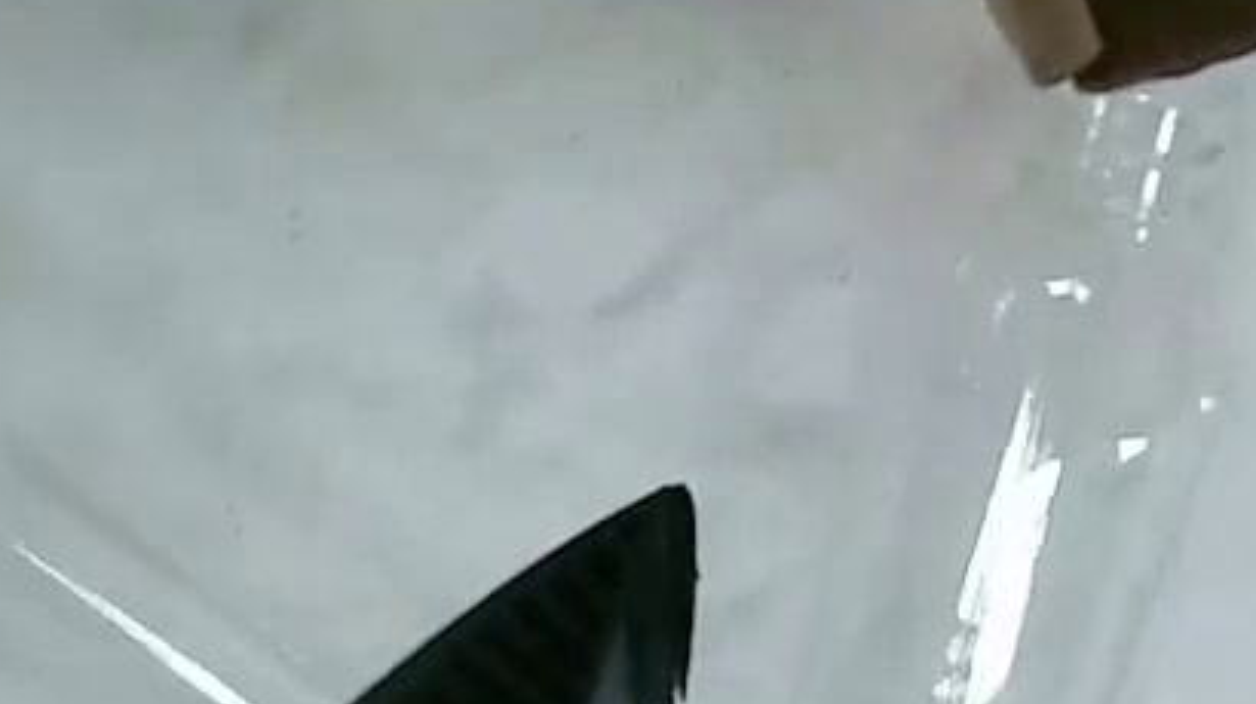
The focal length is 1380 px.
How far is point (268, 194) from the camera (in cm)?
18.3
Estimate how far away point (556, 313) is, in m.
0.191
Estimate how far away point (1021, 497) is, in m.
0.205
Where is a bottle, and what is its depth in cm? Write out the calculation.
Location: (1000, 567)
Edge pixels: (863, 487), (1163, 576)
Apparent size = √((1163 - 863)² + (576 - 487)²) = 313 px
True size ≈ 4.8 cm
Depth = focal length × true size / apparent size = 1380 × 4.8 / 313 = 21.2 cm
